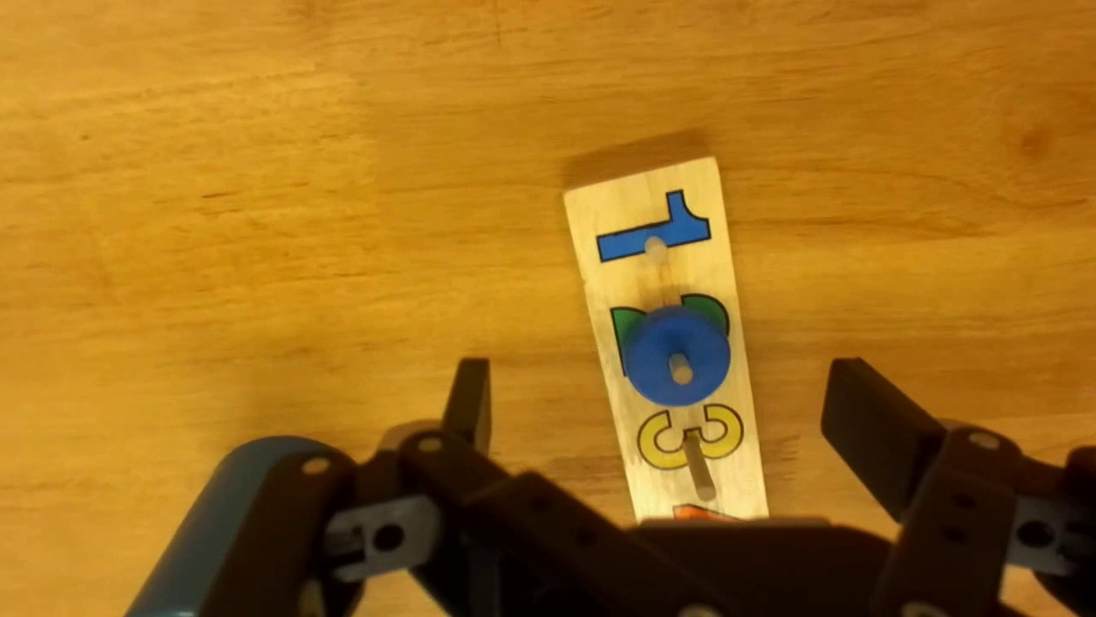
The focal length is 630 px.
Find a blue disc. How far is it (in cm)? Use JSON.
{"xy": [675, 331], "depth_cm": 22.9}
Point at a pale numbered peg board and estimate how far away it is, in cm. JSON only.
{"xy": [664, 202], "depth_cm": 22.5}
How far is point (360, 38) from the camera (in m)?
0.216
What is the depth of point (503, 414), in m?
0.264
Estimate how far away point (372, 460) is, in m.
0.117
